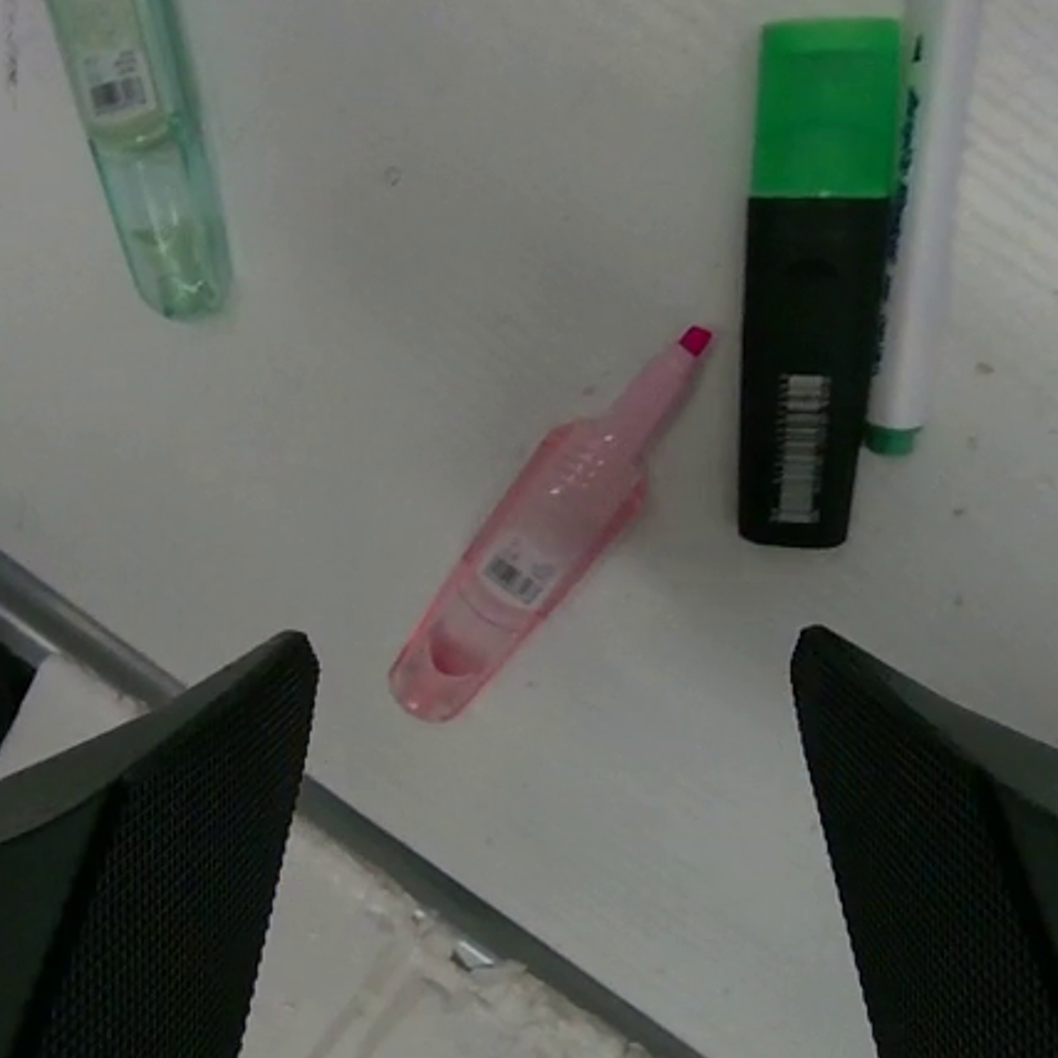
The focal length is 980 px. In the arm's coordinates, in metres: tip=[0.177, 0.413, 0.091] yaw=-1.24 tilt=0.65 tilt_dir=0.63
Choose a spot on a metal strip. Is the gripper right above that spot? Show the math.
Metal strip: pixel (48, 615)
Spot straight below the gripper: (630, 512)
Gap right in the image ≈ -0.163 m
Gap up in the image ≈ -0.039 m
Image right, in the arm's axes = (cos(yaw), sin(yaw)) = (cos(-1.24), sin(-1.24)) = (0.325, -0.946)
Image up, in the arm's axes = (-sin(yaw), cos(yaw)) = (0.946, 0.325)
Move = gap right × image right + gap up × image up = -0.163 × (0.325, -0.946) + (-0.039) × (0.946, 0.325) = (-0.090, 0.142) m
Target = tip + move = (0.177, 0.413) + (-0.090, 0.142) = (0.087, 0.555) m
Length of the move = √((-0.090)² + 0.142²) = 0.168 m
Lined up (within 0.02 m)? 0.168 ≥ 0.02, so no
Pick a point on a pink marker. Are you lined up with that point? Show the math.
Pink marker: pixel (538, 546)
Spot straight below the gripper: (630, 512)
Gap right in the image ≈ -0.021 m
Gap up in the image ≈ -0.010 m
Image right, in the arm's axes = (cos(yaw), sin(yaw)) = (cos(-1.24), sin(-1.24)) = (0.325, -0.946)
Image up, in the arm's axes = (-sin(yaw), cos(yaw)) = (0.946, 0.325)
Move = gap right × image right + gap up × image up = -0.021 × (0.325, -0.946) + (-0.010) × (0.946, 0.325) = (-0.016, 0.017) m
Target = tip + move = (0.177, 0.413) + (-0.016, 0.017) = (0.161, 0.430) m
Length of the move = √((-0.016)² + 0.017²) = 0.023 m
Lined up (within 0.02 m)? 0.023 ≥ 0.02, so no
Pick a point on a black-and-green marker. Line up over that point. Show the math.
Black-and-green marker: pixel (808, 281)
Spot straight below the gripper: (630, 512)
Gap right in the image ≈ 0.036 m
Gap up in the image ≈ 0.051 m
Image right, in the arm's axes = (cos(yaw), sin(yaw)) = (cos(-1.24), sin(-1.24)) = (0.325, -0.946)
Image up, in the arm's axes = (-sin(yaw), cos(yaw)) = (0.946, 0.325)
Move = gap right × image right + gap up × image up = 0.036 × (0.325, -0.946) + 0.051 × (0.946, 0.325) = (0.060, -0.017) m
Target = tip + move = (0.177, 0.413) + (0.060, -0.017) = (0.237, 0.396) m
Length of the move = √(0.060² + (-0.017)²) = 0.062 m
Already lined up (within 0.02 m)? 0.062 ≥ 0.02, so no
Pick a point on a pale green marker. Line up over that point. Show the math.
Pale green marker: pixel (135, 112)
Spot straight below the gripper: (630, 512)
Gap right in the image ≈ -0.111 m
Gap up in the image ≈ 0.087 m
Image right, in the arm's axes = (cos(yaw), sin(yaw)) = (cos(-1.24), sin(-1.24)) = (0.325, -0.946)
Image up, in the arm's axes = (-sin(yaw), cos(yaw)) = (0.946, 0.325)
Move = gap right × image right + gap up × image up = -0.111 × (0.325, -0.946) + 0.087 × (0.946, 0.325) = (0.046, 0.133) m
Target = tip + move = (0.177, 0.413) + (0.046, 0.133) = (0.223, 0.546) m
Length of the move = √(0.046² + 0.133²) = 0.141 m
Already lined up (within 0.02 m)? 0.141 ≥ 0.02, so no
